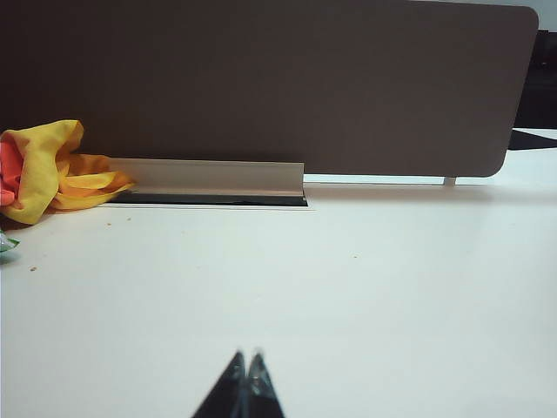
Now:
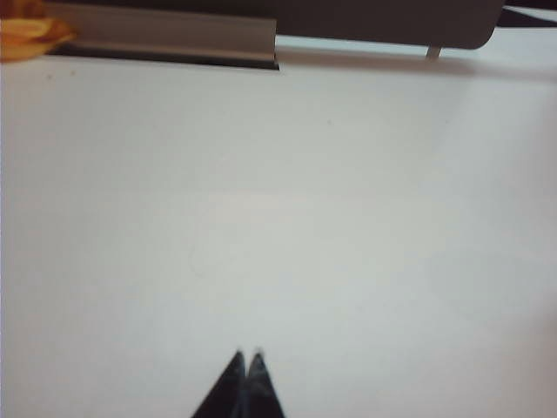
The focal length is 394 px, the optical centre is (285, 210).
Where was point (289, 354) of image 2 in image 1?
out of view
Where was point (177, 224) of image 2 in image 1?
[216, 369]
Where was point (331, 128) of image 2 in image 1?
[357, 262]
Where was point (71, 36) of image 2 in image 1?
[130, 185]
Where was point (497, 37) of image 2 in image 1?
[510, 162]
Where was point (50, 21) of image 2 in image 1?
[112, 174]
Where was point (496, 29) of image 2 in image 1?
[508, 153]
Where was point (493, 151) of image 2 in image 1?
[518, 282]
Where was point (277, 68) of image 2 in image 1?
[305, 204]
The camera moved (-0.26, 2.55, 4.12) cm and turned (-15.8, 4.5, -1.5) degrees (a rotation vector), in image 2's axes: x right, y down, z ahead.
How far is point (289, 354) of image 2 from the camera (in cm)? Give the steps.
Same point in image 1: out of view, so can't triangulate
Depth ≈ 22.8 cm
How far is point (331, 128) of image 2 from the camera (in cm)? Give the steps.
Same point in image 1: (357, 262)
Lens distortion: small
Corrected for the turn = (357, 262) rotated by (15.8, -4.5, 1.5) degrees = (325, 154)
Parallax in y = 154 − 128 = 26 px
Pixels from centre = 154 − 210 = -56 px
Depth = (focal length × move down − pixels from centre × move ahead) ÷ parallax = (394 × 2.55 − (-56) × 4.12) ÷ 26 = (1004.7 − (-230.72)) ÷ 26 = 1235.42 ÷ 26 = 47.5 cm
